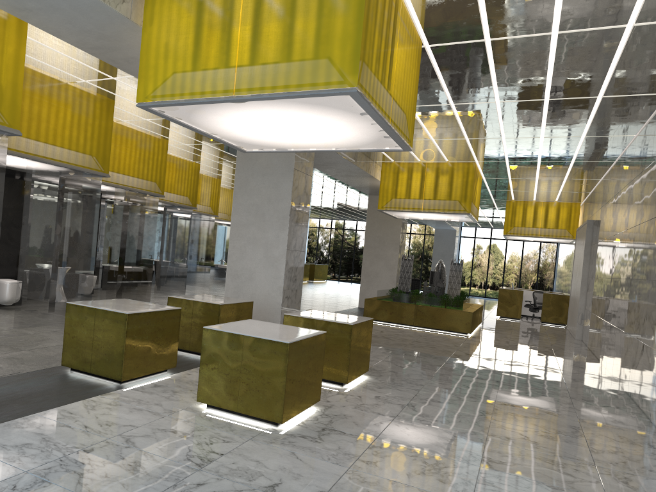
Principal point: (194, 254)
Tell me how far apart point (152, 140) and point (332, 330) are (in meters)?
11.1

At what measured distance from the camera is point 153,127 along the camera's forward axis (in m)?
17.6

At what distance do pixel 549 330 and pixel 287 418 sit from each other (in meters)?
21.5

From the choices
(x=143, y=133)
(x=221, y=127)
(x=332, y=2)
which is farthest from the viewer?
(x=143, y=133)

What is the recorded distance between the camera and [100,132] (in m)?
14.2

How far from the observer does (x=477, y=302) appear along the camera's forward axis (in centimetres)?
3931

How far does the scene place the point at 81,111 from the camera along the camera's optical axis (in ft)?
44.3

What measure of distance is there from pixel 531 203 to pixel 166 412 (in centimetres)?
2622

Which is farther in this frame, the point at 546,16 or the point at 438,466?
the point at 546,16

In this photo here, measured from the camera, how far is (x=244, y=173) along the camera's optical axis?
1413cm

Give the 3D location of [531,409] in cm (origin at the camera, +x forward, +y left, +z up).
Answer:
(937, -575, -265)

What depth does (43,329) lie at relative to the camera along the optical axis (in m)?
12.7

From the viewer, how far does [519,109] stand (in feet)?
39.5

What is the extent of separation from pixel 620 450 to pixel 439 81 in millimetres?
6939

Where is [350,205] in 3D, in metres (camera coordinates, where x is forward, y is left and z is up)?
(37.67, -10.73, 3.33)

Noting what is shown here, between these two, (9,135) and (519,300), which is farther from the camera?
(519,300)

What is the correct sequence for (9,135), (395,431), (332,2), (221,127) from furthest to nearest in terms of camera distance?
(9,135) > (221,127) > (395,431) > (332,2)

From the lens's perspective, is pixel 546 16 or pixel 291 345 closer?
pixel 291 345

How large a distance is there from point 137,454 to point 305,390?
9.30ft

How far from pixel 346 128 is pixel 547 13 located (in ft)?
10.1

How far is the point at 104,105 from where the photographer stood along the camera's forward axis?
14.2 meters

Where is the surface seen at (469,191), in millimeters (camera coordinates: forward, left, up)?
(18497, -9303, 2113)

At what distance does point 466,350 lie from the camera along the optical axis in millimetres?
15375
